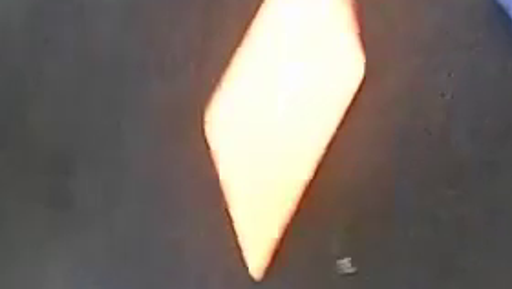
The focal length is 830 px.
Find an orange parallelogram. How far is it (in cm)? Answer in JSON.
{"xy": [288, 110], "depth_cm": 17.8}
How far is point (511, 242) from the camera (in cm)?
18.3
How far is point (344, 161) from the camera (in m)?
0.181
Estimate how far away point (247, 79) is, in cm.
17.8
